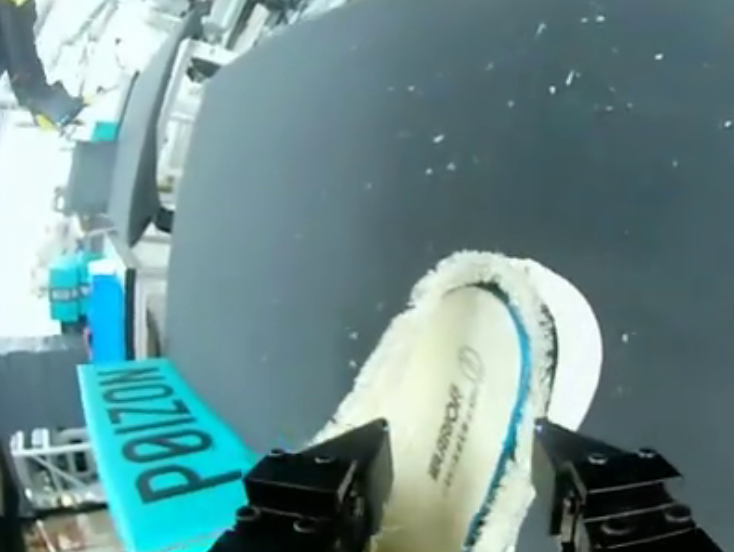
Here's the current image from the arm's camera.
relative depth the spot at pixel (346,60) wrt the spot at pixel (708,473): 6.8 inches.
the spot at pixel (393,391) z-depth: 5.6 inches.
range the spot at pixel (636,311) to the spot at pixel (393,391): 4.0 inches.
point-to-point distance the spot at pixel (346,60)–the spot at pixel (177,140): 120.4 inches.
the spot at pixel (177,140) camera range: 108.4 inches.
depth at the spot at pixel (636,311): 5.0 inches.
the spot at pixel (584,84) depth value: 5.6 inches.
